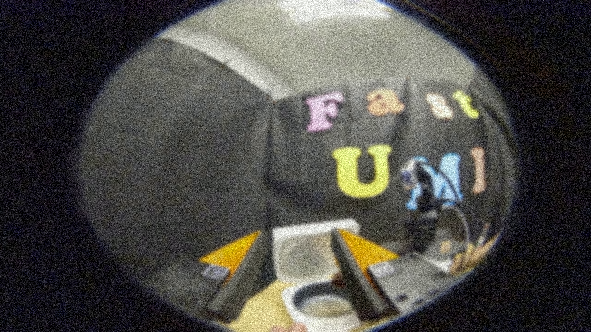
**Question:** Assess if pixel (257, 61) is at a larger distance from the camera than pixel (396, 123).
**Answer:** Yes.

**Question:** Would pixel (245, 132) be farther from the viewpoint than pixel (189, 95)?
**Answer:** Yes.

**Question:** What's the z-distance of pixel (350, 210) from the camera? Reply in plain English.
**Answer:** 31 inches.

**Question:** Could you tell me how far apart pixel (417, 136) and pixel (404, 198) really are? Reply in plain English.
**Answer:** Straight line: 17 inches.

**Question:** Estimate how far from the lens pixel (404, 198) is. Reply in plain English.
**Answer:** Roughly 25 inches from the viewpoint.

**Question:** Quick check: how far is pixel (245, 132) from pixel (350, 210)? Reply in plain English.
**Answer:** Around 35 inches.

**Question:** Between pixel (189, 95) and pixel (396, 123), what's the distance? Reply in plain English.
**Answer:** Roughly 48 inches in a straight line.

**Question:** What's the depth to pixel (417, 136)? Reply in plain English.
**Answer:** Depth: 25 inches.

